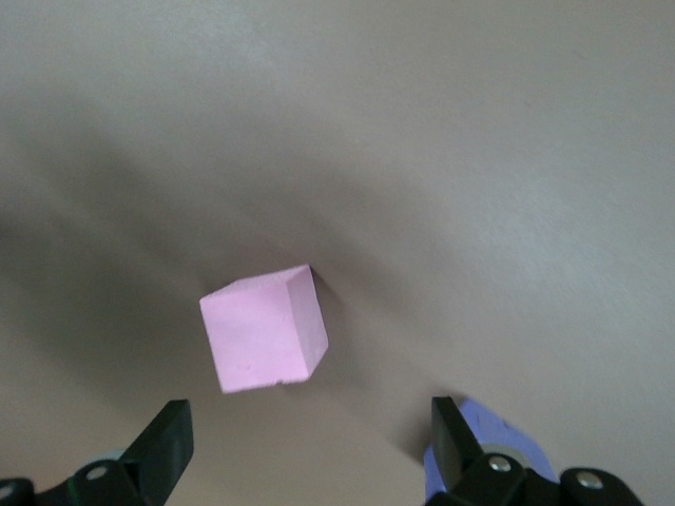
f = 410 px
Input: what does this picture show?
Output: it shows a pink block on a plain greyish surface, with a blue-purple object partly hidden behind one of the black gripper fingers.
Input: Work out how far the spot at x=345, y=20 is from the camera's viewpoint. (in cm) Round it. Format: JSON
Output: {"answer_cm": 27}
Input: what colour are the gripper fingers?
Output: the gripper fingers are black.
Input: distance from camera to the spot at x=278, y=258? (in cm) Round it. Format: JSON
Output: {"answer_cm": 30}
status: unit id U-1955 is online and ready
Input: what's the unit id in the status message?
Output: the unit id is U-1955.
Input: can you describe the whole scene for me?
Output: a pink cube-like block sits on a plain, greyish-beige surface with soft shadows spreading across it. two black gripper fingers with metal screws poke in from the bottom corners, and the right one partly covers a blue-purple object.
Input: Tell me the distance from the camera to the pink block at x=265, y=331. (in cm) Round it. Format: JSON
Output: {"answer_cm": 24}
